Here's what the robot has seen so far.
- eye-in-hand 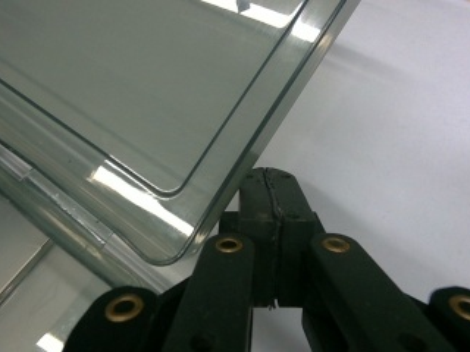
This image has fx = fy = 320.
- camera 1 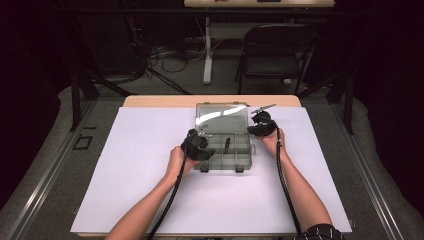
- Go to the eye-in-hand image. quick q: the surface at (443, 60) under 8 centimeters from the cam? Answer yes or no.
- no
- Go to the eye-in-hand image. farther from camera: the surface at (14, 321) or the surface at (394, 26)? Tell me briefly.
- The surface at (394, 26) is the farther one.
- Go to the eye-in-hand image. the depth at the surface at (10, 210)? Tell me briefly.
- 10.5 centimeters from the camera.
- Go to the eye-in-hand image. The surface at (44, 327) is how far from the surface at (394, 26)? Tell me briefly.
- Looks like 18.1 centimeters.
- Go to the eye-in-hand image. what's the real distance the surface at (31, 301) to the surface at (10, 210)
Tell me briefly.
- Looks like 3.1 centimeters.
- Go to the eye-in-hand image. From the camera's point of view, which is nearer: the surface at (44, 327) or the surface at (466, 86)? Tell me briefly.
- The surface at (44, 327).
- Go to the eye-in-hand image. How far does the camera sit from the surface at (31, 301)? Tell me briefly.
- Maybe 10.7 centimeters.
